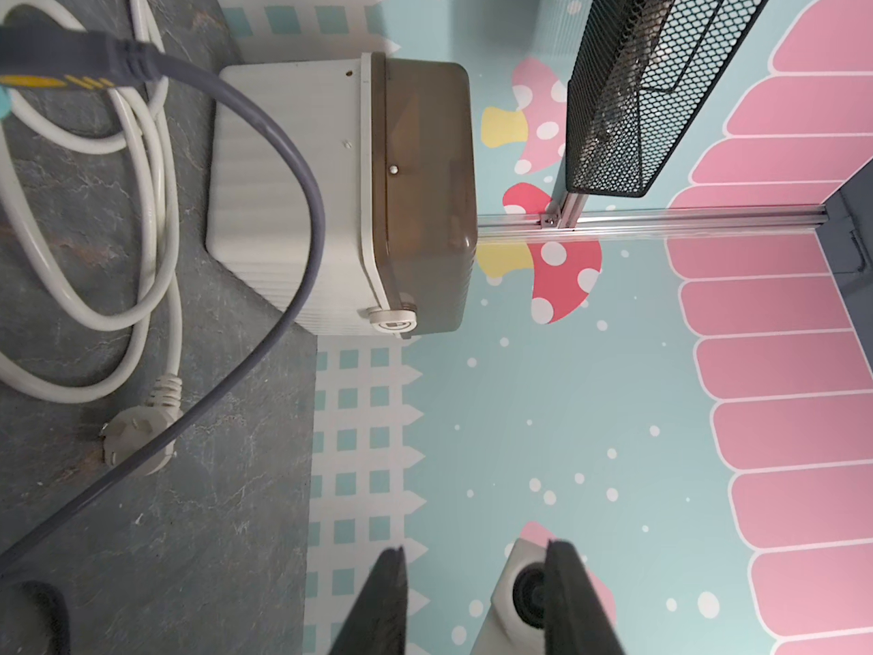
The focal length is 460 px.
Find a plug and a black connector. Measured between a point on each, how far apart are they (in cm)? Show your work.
Plug: pixel (143, 419), depth ≈ 24.2 cm
Black connector: pixel (11, 55), depth ≈ 9.8 cm
Gap across the image ≈ 12.7 cm
Depth gap = 24.2 - 9.8 = 14.4 cm
Straight-line distance = √(gap across the image² + depth gap²) = √(12.7² + 14.4²) = 19.2 cm
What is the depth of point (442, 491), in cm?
67.3
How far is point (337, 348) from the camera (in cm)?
74.1
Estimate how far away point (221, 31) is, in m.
0.40
